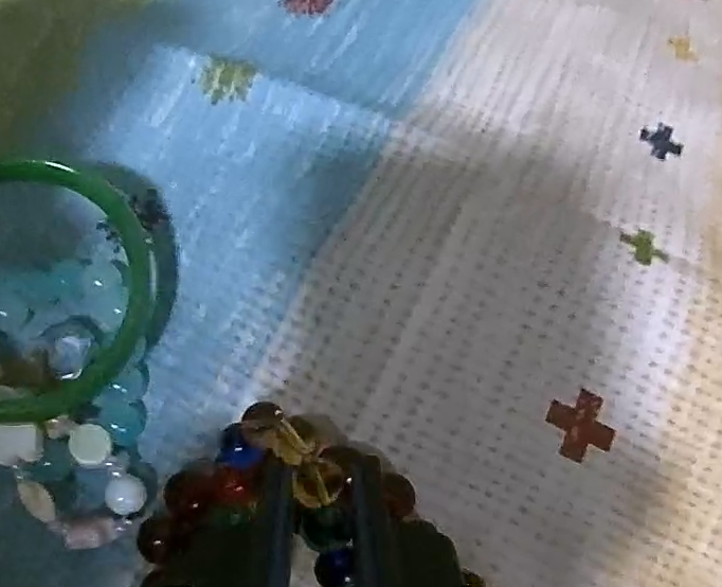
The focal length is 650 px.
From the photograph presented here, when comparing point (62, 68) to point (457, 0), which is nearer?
point (62, 68)

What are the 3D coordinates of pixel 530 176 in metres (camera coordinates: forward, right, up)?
(0.198, 0.053, 0.037)

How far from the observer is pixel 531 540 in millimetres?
152

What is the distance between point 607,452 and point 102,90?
7.83 inches

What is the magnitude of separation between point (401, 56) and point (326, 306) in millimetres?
100

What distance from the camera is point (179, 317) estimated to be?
0.17m

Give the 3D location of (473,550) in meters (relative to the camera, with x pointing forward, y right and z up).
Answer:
(0.150, 0.028, -0.063)

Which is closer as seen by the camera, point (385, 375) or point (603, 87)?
point (385, 375)

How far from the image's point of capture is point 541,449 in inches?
6.35

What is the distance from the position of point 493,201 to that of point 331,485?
0.10m

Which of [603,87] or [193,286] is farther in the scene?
[603,87]

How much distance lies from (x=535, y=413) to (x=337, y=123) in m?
0.11

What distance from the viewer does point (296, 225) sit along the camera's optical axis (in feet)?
0.61

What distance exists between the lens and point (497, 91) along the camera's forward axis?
0.21 metres

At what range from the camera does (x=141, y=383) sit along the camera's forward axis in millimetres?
165

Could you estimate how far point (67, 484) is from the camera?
5.96 inches

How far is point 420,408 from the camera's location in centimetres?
16.5

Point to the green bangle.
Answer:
(121, 227)
